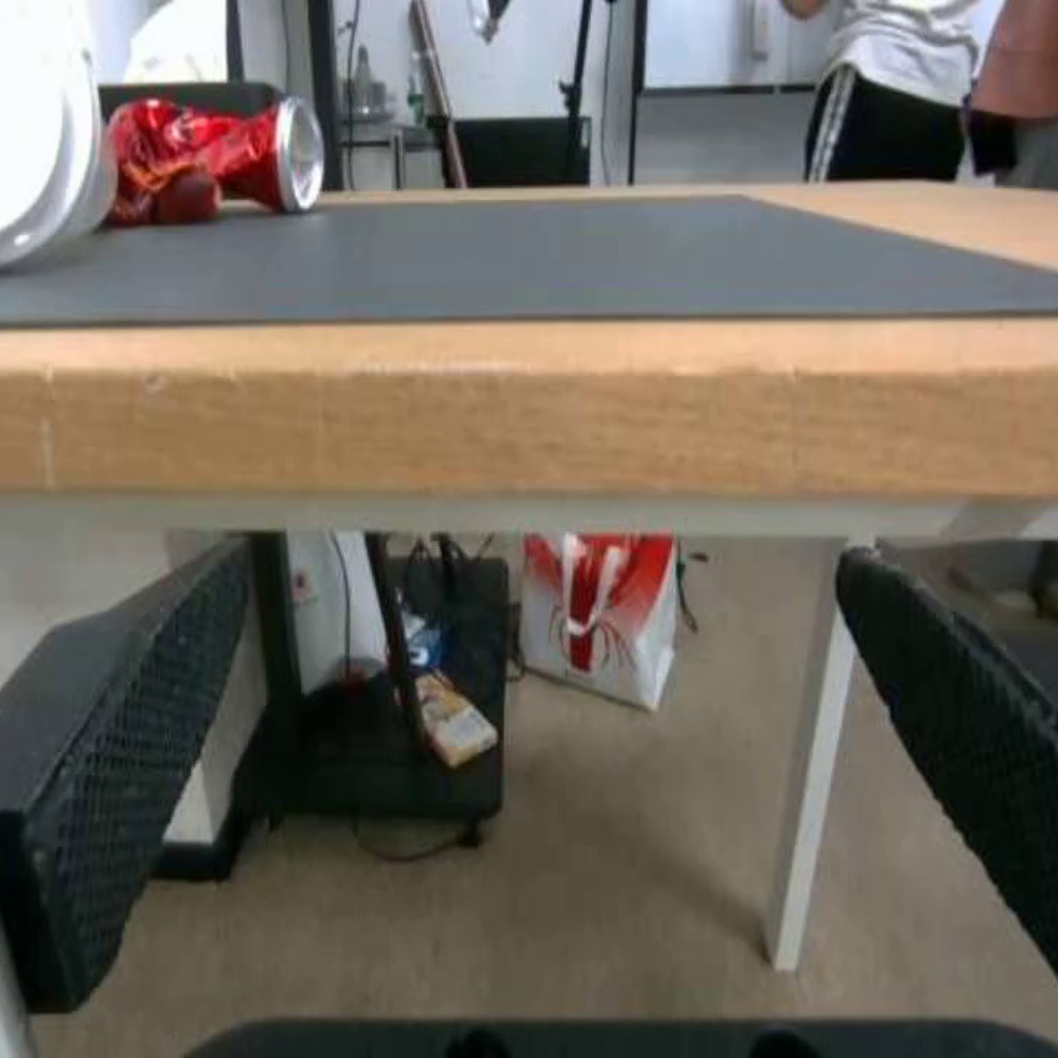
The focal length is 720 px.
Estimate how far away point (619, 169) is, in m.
2.617
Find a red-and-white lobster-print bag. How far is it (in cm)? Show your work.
Location: (597, 592)
Edges: (522, 617), (675, 623)
Span in the image = sqrt((675 - 522)^2 + (623 - 617)^2) = 153 px
Real span: about 30.1 cm
Distance = focal length * real span / span in the image = 720 * 30.1 / 153 = 141.6 cm
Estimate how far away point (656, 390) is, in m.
0.135
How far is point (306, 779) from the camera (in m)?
1.126
